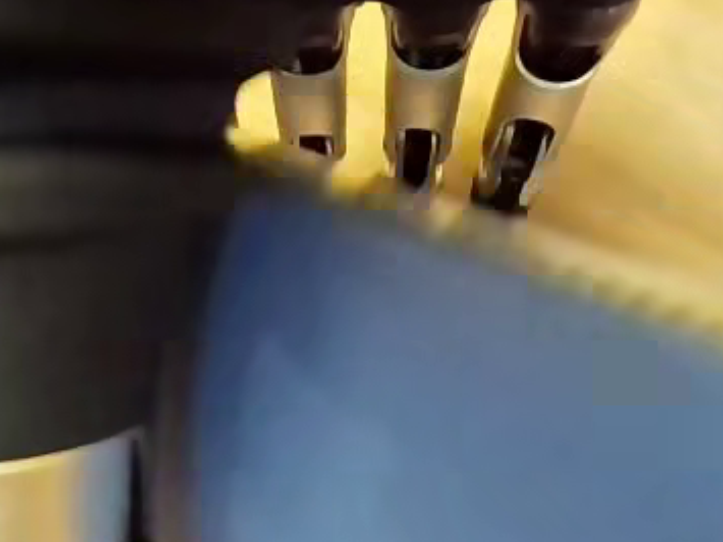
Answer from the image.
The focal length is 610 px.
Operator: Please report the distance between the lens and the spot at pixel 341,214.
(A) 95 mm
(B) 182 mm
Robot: A
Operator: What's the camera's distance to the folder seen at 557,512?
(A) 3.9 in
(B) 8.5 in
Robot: A
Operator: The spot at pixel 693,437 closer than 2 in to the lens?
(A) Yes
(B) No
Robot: B
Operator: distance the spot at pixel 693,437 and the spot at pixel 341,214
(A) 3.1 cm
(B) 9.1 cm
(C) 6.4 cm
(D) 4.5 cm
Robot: C
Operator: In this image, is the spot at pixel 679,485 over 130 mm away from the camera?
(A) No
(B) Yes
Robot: A
